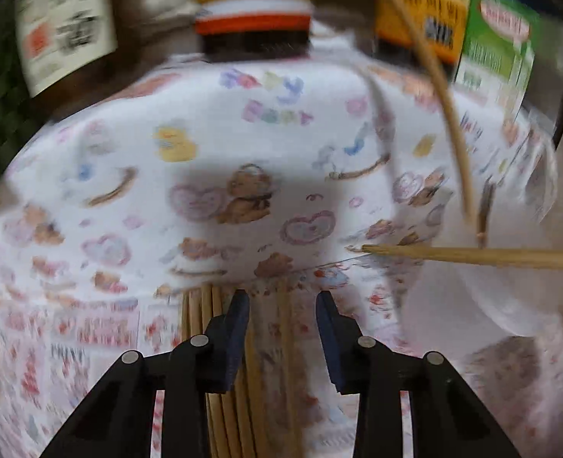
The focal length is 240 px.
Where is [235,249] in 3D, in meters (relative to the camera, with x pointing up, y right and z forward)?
(-0.013, -0.030, 0.151)

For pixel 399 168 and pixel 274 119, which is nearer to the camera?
pixel 274 119

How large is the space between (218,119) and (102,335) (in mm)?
182

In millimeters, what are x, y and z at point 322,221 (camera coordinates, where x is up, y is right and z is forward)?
(5, 26, 151)

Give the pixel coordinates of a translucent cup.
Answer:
[492,285]

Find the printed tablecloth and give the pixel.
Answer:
(204,132)

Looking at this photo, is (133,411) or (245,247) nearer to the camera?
(133,411)

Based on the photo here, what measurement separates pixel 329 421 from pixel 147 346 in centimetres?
13.3

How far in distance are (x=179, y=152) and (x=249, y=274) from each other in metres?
0.108

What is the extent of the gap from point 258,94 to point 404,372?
4.53 inches

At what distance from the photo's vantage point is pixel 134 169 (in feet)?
0.299

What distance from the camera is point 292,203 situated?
0.134 m

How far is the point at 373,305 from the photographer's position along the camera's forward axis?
0.518 feet

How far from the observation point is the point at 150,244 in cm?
13.0

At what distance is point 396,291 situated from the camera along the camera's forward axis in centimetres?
16.3

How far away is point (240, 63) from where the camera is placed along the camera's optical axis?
0.253ft

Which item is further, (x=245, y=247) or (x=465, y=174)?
(x=245, y=247)

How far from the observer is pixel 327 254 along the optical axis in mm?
177

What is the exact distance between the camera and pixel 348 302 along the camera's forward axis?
0.161 m
